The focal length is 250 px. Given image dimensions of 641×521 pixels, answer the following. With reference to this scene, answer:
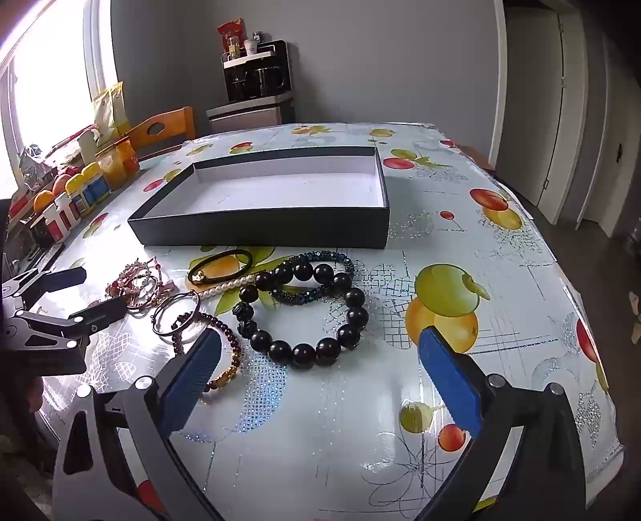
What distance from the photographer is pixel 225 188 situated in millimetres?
337

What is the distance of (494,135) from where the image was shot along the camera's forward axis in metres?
1.121

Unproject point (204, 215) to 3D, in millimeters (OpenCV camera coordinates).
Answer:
(-106, -45, 210)

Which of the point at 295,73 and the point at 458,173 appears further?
the point at 295,73

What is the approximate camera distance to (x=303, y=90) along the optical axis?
1.192 m

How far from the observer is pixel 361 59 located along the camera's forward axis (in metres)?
1.012

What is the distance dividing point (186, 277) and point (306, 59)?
56.84 inches

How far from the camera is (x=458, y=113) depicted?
1.108m

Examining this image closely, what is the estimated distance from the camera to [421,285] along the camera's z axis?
0.582ft

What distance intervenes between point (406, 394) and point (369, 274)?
0.322 ft

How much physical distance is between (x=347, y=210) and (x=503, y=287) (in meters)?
0.149

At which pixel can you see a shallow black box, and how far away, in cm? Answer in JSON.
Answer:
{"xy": [261, 230], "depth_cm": 21.6}

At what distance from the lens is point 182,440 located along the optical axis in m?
0.102

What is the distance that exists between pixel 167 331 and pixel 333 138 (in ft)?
1.573

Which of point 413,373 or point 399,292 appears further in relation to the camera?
point 399,292

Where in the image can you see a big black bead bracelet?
[355, 296]

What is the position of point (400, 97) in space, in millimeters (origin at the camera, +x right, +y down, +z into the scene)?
(480, -960, 1134)

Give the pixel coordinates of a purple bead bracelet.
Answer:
(232, 341)

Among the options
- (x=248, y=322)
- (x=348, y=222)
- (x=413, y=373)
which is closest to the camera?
(x=413, y=373)

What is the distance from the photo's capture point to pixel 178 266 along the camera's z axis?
0.727 ft
